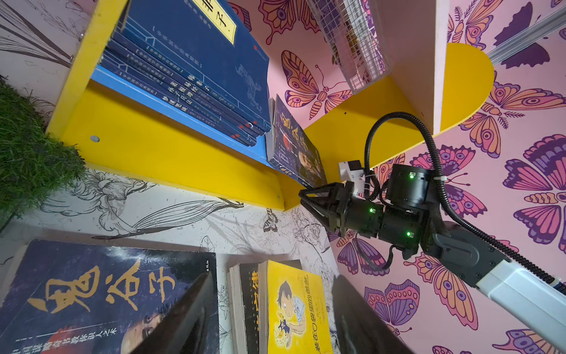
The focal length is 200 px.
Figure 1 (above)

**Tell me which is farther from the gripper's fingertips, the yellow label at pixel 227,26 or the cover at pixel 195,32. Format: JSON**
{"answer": "yellow label"}

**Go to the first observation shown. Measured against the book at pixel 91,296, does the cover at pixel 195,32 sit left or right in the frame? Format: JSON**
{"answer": "right"}

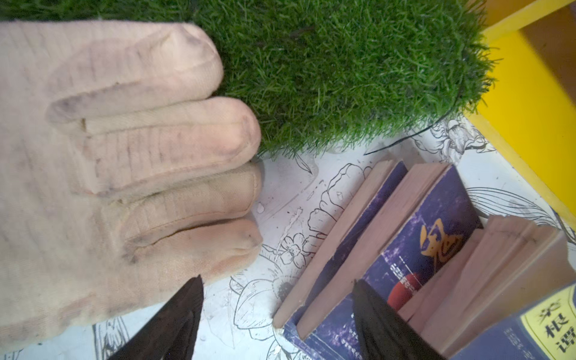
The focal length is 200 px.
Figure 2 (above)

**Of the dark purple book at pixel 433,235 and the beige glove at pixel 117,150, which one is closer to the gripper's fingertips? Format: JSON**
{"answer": "beige glove"}

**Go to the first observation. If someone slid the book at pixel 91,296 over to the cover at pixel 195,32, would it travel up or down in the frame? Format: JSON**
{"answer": "up"}

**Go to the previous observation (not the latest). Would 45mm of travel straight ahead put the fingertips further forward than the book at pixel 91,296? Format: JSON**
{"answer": false}

